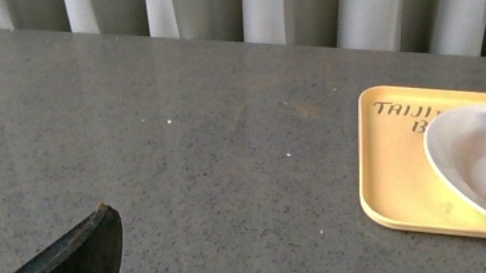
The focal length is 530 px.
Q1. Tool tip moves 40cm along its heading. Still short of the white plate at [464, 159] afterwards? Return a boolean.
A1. False

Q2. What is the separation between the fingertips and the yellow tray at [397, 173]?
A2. Roughly 40.7cm.

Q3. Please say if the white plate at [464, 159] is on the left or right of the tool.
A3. Right.

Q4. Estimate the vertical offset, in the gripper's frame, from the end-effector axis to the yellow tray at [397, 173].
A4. 22.6cm down.

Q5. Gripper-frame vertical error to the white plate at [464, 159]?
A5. 20.8cm down.

